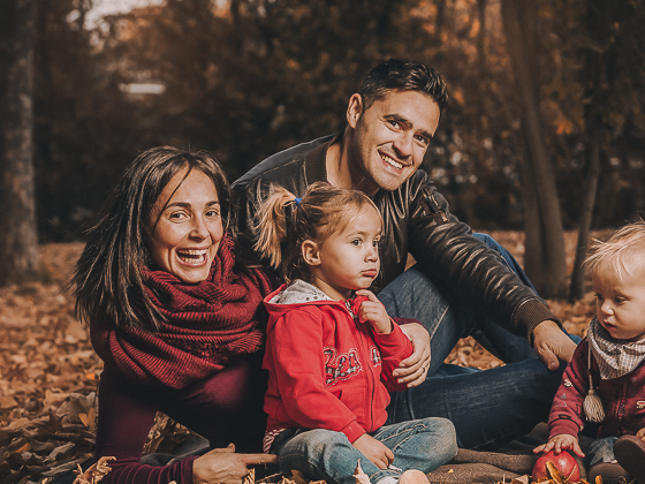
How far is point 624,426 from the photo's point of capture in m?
2.46

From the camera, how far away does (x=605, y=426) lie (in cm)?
252

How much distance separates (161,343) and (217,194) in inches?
21.4

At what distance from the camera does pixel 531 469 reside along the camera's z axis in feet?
8.06

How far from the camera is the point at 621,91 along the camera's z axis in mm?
5255

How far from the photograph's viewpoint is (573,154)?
10.9m

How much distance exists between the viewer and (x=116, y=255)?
241 centimetres

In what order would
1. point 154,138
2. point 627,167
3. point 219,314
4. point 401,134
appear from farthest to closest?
point 154,138
point 627,167
point 401,134
point 219,314

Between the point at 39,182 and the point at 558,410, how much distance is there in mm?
12925

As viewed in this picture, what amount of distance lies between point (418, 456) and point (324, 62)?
9630mm

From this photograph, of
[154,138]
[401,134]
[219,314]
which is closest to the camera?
[219,314]

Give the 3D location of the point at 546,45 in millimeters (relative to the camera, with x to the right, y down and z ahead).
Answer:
(1880, -1649, 6030)

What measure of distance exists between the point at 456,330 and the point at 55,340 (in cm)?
364

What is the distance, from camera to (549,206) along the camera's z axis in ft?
18.0

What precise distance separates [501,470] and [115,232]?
60.1 inches

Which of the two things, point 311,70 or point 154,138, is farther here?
point 154,138

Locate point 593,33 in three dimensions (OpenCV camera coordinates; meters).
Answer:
(1.98, -1.52, 5.22)

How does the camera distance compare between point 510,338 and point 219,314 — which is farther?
point 510,338

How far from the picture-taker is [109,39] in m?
15.0

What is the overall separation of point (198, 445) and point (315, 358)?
120 centimetres

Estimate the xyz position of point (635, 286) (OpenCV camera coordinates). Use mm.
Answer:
(1009, 143, 2308)

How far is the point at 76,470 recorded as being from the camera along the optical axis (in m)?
2.90

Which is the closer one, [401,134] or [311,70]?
[401,134]
